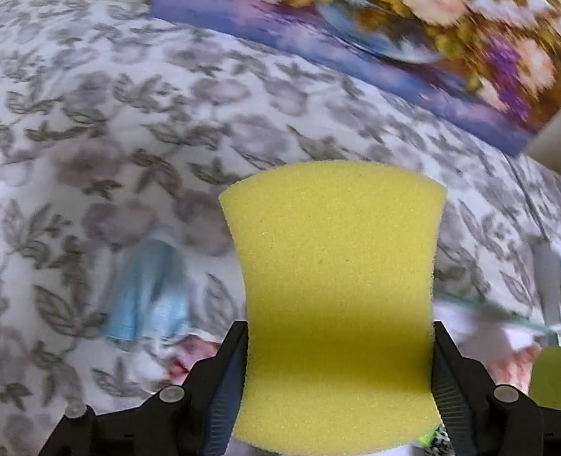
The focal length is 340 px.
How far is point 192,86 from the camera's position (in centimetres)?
35.2

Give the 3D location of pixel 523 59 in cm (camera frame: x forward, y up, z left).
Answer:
(31.5, 22.5, -29.9)

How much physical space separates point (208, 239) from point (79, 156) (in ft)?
0.52

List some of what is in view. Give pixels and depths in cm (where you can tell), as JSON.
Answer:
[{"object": "yellow sponge", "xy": [336, 310], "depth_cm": 10.0}, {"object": "floral bedspread", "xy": [31, 127]}]

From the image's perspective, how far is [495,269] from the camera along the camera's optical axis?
336mm

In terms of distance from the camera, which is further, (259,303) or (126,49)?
(126,49)

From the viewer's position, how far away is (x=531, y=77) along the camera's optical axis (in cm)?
32.8

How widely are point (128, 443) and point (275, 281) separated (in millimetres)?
64

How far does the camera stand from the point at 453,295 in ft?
1.02

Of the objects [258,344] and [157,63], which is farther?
[157,63]

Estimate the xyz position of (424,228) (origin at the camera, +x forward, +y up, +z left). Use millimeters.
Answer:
(105, 0, -47)

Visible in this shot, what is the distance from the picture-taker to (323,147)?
34.3 cm

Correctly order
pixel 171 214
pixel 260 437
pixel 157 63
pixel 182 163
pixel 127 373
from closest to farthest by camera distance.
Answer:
1. pixel 260 437
2. pixel 127 373
3. pixel 171 214
4. pixel 182 163
5. pixel 157 63

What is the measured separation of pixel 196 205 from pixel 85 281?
0.384 ft

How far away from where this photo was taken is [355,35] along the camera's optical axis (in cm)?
37.1

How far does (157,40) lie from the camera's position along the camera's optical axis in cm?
37.6

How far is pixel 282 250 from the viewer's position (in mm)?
104

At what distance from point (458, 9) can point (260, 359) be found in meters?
0.42
